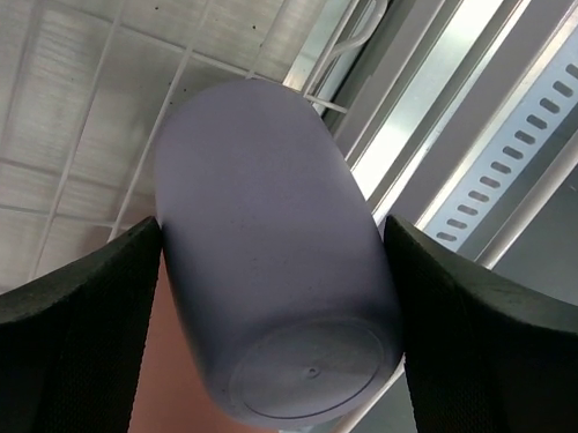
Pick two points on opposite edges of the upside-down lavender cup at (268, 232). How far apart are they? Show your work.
Real size ≈ 10.7 cm
Edge pixels: (229, 82), (318, 421)
Size in the image = √((318 − 229)² + (421 − 82)²) = 350 px
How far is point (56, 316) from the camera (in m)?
0.08
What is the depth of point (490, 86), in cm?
14.8
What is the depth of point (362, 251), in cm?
11.2
